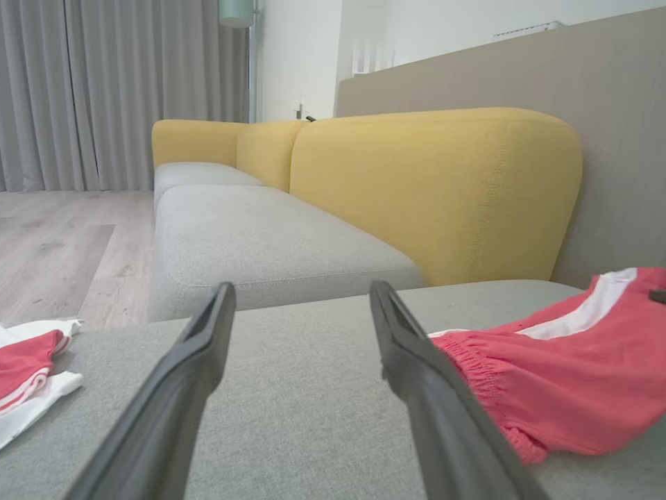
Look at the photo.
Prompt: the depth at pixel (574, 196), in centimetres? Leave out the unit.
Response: 81.4

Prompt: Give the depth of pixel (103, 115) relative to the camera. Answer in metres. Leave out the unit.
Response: 2.866

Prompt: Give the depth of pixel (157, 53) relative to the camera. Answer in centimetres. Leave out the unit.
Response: 293.8

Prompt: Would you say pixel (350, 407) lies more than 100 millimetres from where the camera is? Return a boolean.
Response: True

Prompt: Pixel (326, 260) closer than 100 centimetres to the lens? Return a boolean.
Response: True

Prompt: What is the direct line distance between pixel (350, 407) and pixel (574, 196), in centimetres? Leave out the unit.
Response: 80.6

